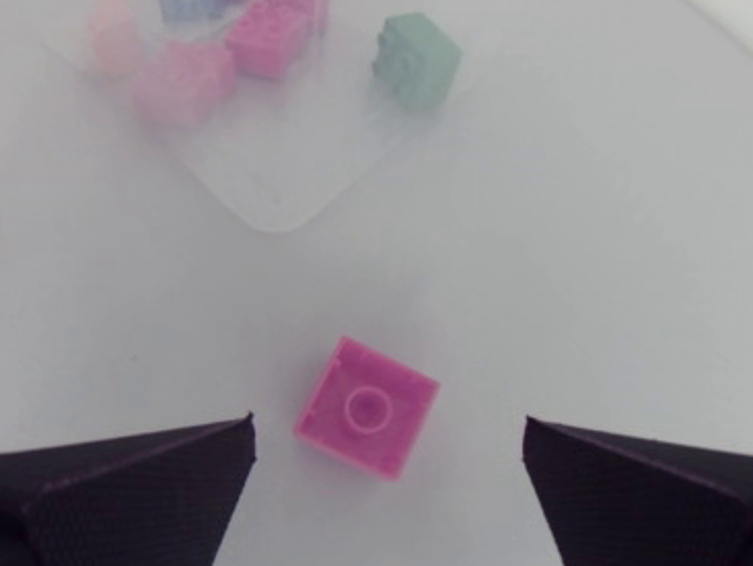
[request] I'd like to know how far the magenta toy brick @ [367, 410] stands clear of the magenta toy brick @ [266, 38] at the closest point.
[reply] 12.3 cm
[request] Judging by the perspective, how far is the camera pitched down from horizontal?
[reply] 65°
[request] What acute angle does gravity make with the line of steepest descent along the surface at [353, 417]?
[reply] 83°
